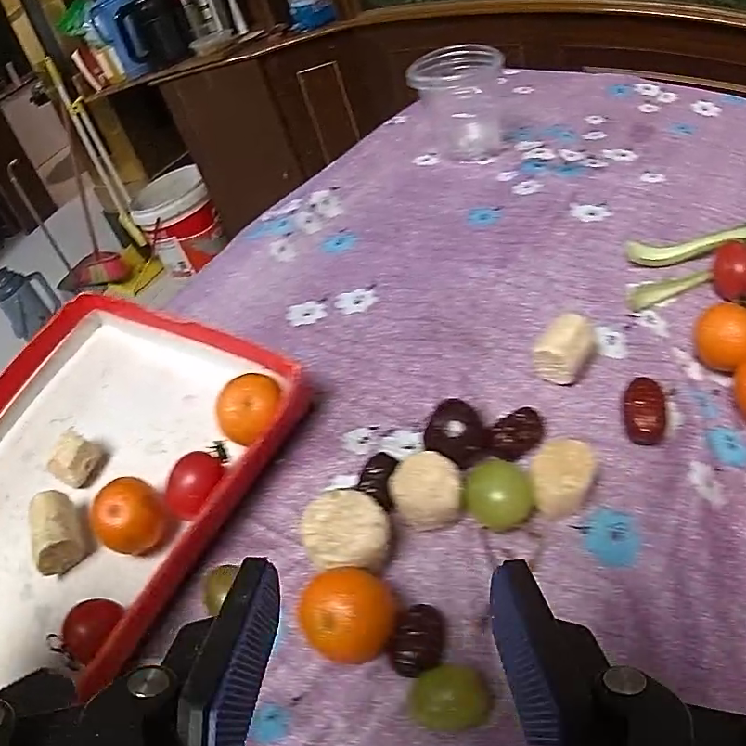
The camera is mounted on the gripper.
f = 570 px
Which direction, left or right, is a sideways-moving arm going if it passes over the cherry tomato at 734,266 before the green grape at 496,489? left
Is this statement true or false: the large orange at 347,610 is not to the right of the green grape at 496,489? true
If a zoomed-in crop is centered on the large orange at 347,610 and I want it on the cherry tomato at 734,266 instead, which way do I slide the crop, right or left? right
